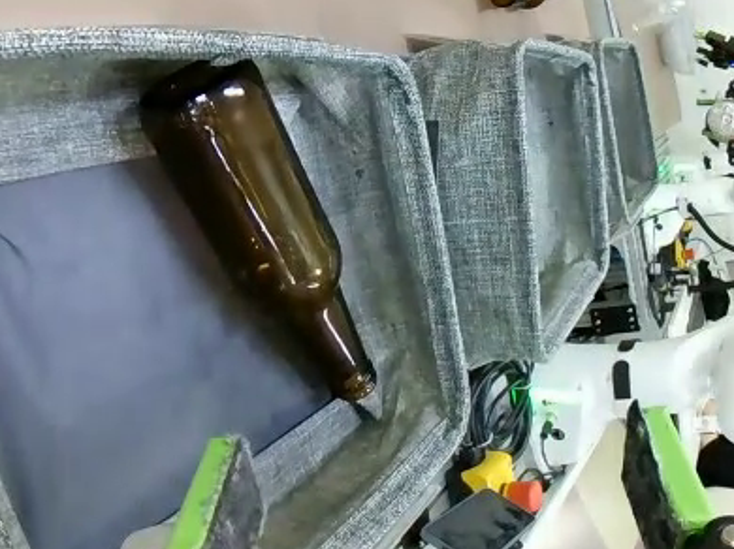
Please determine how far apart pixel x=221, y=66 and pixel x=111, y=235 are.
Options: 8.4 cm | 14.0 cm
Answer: 8.4 cm
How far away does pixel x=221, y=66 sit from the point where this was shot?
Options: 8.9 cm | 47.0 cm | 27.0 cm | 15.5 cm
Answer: 27.0 cm
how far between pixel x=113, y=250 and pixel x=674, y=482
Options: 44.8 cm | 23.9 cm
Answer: 23.9 cm
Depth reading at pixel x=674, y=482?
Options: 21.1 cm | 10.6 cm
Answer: 10.6 cm
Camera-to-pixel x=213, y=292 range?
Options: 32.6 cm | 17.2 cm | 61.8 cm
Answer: 32.6 cm
